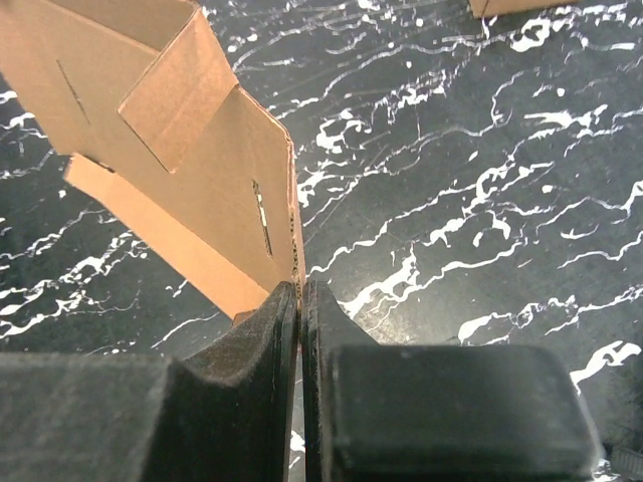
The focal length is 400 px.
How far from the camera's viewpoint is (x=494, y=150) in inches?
12.19

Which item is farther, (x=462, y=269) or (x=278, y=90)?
(x=278, y=90)

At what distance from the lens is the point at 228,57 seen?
361 millimetres

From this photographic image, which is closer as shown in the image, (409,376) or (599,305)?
(409,376)

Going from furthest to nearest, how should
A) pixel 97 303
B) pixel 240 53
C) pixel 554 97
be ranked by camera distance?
pixel 240 53 → pixel 554 97 → pixel 97 303

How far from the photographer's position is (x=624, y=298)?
0.267m

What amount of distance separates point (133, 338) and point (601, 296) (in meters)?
0.332

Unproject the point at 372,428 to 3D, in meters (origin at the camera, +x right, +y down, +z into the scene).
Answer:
(0.004, 0.016, 0.035)

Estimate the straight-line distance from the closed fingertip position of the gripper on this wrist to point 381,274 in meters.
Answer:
0.146

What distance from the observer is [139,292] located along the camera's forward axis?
29.8 centimetres

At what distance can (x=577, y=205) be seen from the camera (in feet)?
0.952

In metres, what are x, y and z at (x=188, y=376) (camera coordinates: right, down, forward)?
(-0.014, 0.013, 0.040)

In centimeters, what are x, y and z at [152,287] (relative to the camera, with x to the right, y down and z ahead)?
(-12.9, 3.3, 29.8)

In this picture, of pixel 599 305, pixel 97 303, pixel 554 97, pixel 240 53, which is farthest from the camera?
pixel 240 53

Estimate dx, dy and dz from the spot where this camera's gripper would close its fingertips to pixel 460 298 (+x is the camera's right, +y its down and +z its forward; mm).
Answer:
(105, 21, 127)

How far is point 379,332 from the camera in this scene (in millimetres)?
274

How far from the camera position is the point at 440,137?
0.317 m

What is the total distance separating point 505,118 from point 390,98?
0.311ft

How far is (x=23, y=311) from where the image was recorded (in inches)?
11.84

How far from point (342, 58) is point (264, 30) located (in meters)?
0.082

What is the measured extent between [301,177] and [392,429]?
0.293m

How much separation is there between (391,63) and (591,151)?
0.176 m

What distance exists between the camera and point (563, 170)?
30.0cm

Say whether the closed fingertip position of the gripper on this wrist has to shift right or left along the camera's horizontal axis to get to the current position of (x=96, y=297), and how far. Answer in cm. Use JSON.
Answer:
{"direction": "left", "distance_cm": 16.4}

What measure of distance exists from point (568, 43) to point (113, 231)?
0.414m

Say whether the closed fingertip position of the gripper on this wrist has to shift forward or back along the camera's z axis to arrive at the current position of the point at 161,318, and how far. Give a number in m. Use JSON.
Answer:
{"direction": "forward", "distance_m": 0.141}

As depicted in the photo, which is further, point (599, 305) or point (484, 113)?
point (484, 113)
